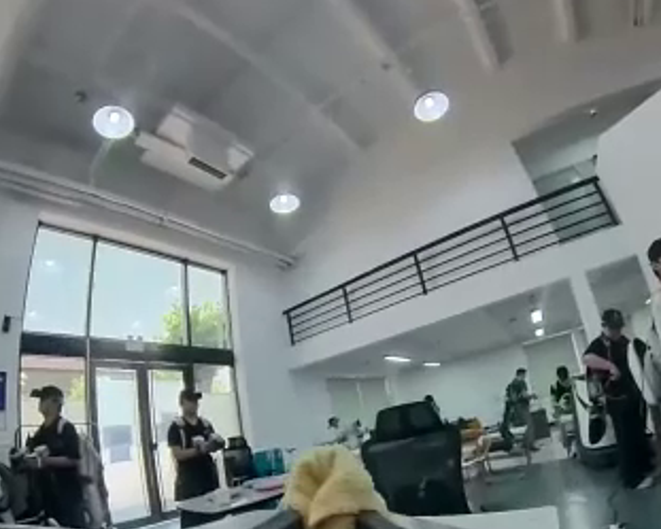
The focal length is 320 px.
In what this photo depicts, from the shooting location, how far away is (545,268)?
3884mm

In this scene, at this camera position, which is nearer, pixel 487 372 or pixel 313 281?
pixel 487 372

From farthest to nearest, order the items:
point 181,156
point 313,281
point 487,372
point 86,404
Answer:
point 313,281, point 487,372, point 181,156, point 86,404

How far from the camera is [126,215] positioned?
16.380ft

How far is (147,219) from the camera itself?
5178 mm

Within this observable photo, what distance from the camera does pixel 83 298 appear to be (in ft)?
13.626

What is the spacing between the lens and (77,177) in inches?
165.61

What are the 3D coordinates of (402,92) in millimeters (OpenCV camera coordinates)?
(1145, -2866, 5221)

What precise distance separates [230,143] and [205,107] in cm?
71.0

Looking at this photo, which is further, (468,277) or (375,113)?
(375,113)

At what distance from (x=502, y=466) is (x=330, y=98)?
19.816 feet

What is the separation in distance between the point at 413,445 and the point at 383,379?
5.984 meters

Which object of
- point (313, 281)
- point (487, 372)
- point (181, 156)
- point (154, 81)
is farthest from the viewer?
point (313, 281)

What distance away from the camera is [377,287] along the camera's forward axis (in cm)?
554.9

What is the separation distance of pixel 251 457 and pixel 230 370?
6.454 ft

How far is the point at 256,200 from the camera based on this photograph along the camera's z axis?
6533mm

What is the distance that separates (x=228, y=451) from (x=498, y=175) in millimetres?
5648

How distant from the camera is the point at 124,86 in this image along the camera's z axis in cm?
399.4

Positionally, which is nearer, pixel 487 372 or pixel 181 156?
pixel 181 156

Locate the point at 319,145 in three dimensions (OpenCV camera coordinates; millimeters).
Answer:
(-189, -2132, 5859)

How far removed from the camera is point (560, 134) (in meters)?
4.566

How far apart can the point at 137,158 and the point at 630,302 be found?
775.3 cm

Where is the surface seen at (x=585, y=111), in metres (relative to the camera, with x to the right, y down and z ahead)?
(3.796, -2.583, 4.208)
